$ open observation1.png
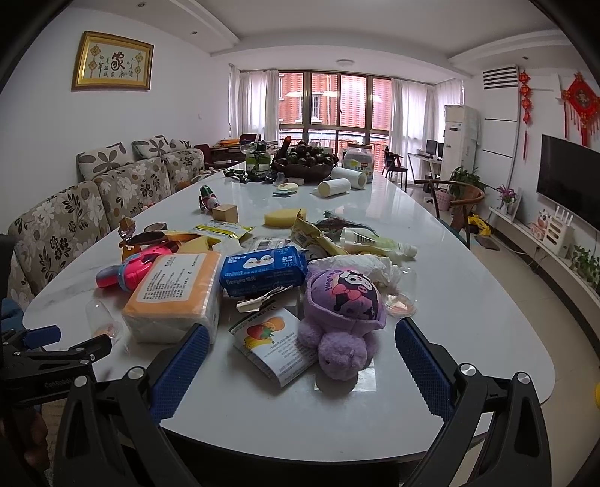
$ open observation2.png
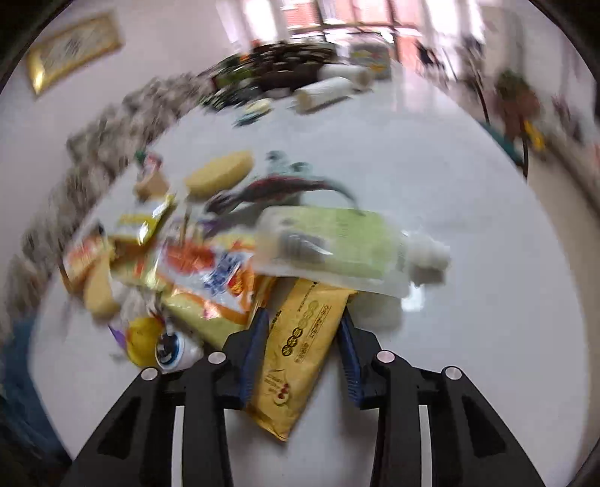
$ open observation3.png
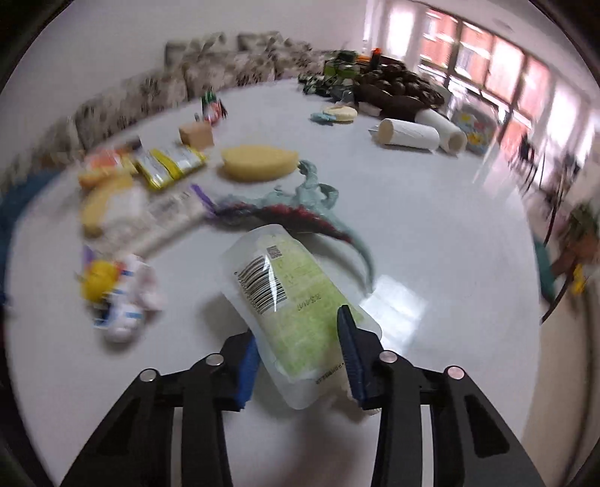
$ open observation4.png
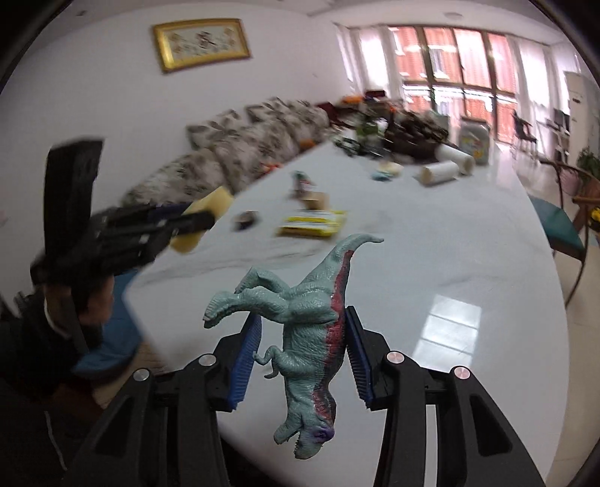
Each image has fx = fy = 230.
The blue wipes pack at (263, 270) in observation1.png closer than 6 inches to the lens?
No.
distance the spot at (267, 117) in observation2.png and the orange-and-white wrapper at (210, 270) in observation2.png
13.7 inches.
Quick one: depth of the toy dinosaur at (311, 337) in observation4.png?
4.2 inches.
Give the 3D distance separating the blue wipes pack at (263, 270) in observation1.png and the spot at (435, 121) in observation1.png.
195.5 inches.
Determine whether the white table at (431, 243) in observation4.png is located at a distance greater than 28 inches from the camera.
No.
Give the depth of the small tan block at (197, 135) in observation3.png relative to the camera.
9.4 inches.
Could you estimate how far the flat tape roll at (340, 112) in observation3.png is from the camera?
13.1 inches.
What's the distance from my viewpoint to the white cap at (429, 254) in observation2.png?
4.9 inches.
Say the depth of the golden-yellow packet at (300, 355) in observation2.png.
4.0 inches.
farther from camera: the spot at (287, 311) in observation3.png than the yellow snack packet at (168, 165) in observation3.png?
No.
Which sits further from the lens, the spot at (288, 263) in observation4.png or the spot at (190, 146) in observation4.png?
The spot at (190, 146) in observation4.png.
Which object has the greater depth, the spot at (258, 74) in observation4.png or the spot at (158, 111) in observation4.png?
The spot at (258, 74) in observation4.png.
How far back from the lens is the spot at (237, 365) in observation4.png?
3.0 inches.
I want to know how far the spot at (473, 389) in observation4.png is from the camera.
2.1 inches.
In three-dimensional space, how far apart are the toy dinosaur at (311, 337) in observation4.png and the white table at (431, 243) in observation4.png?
11.6 inches.
